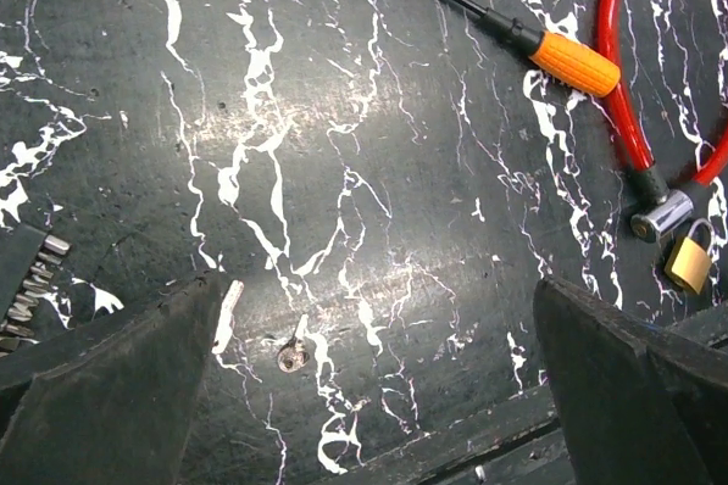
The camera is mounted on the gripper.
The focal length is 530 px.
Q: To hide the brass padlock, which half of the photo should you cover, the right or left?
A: right
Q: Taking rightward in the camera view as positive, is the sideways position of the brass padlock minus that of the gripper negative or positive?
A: positive
